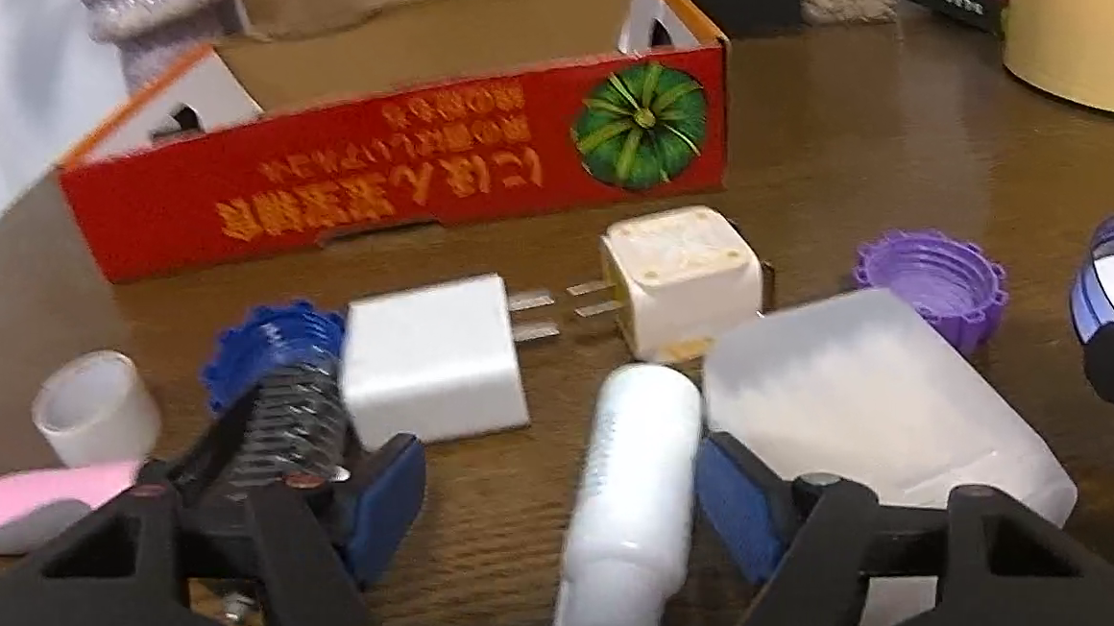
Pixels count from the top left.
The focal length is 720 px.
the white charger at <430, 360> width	51 millimeters
